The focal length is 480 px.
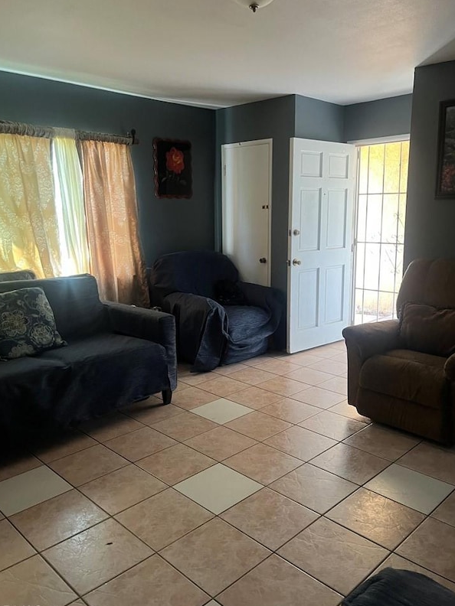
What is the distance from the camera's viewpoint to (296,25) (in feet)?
8.57

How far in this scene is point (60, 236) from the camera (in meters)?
3.94

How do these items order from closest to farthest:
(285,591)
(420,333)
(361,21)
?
(285,591) < (361,21) < (420,333)

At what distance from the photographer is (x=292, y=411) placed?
3.32m

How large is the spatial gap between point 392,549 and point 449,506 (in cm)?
46

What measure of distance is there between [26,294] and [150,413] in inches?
44.6

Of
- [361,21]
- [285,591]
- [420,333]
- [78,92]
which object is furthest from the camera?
[78,92]

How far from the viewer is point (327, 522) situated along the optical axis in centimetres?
213

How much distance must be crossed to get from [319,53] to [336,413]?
2.38 meters

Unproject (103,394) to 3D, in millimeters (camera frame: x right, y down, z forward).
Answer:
(-755, 558, 2953)

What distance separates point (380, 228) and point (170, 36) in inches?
136

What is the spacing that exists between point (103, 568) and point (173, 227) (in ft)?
11.4

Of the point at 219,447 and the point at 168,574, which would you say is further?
the point at 219,447

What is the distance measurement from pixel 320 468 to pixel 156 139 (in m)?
3.33

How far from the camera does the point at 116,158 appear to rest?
421 cm

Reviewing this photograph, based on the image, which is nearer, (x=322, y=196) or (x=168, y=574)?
(x=168, y=574)

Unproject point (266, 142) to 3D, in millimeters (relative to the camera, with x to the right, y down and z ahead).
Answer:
(364, -1513, 4526)

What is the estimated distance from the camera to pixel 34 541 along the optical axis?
2010mm

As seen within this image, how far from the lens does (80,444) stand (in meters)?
2.84

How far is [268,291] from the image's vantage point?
457cm

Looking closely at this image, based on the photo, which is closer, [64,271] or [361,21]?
[361,21]

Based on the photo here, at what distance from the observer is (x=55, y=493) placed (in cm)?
234

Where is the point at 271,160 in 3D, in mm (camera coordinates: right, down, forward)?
(414, -1342, 4514)
